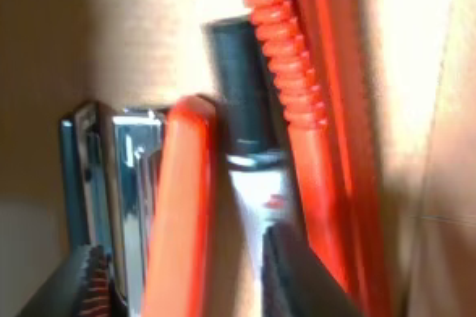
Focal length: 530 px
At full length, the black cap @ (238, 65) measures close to 32 millimeters.
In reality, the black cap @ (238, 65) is 12 millimeters wide.
